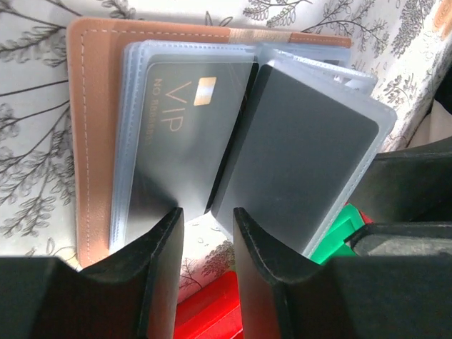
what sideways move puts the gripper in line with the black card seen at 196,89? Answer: 4 millimeters to the left
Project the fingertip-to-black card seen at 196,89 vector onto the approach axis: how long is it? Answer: 12 millimeters
